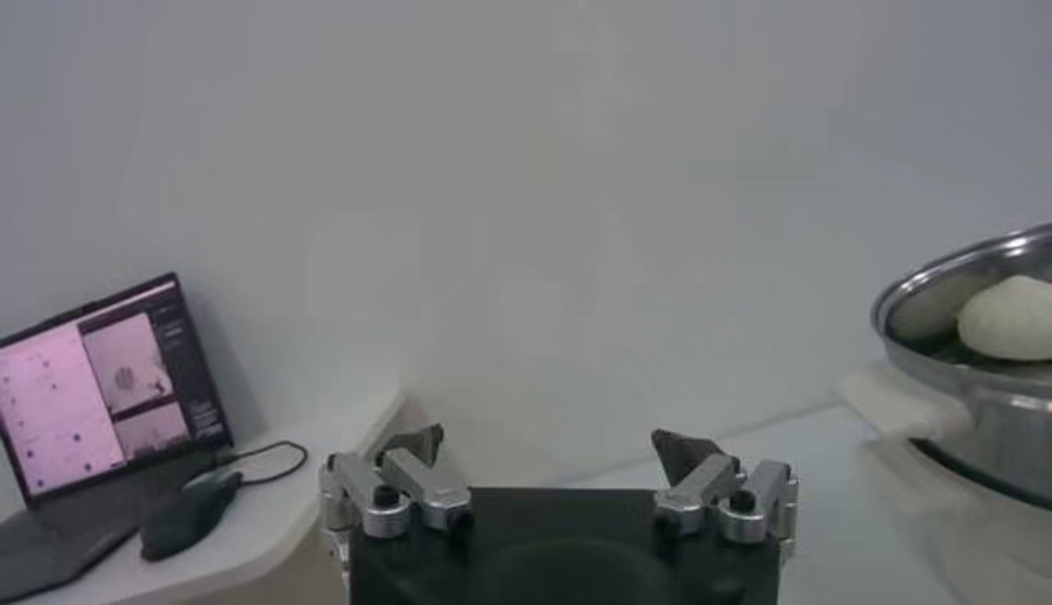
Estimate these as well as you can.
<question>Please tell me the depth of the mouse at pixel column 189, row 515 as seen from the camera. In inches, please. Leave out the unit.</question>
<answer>19.6</answer>
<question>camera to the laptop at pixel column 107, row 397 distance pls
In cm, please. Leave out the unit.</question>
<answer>75.6</answer>
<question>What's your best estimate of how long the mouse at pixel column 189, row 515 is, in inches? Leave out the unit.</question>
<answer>4.7</answer>
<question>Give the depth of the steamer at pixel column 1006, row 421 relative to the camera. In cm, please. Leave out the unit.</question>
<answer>28.2</answer>
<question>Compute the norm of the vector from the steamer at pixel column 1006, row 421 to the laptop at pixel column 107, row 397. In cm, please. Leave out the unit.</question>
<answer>97.3</answer>
